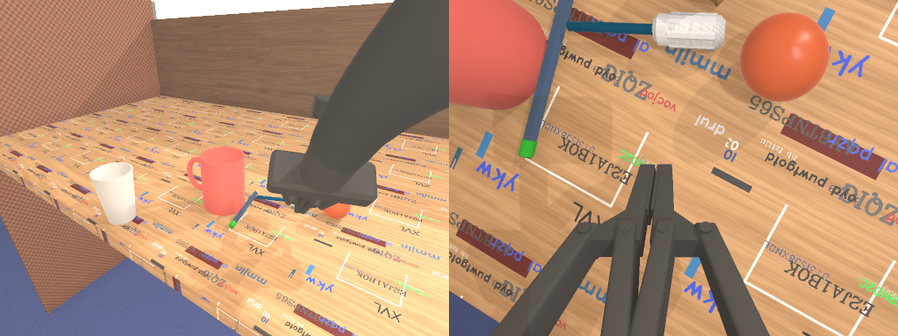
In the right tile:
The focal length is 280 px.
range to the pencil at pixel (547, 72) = 187 mm
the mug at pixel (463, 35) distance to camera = 135 mm
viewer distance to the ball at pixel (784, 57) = 126 mm
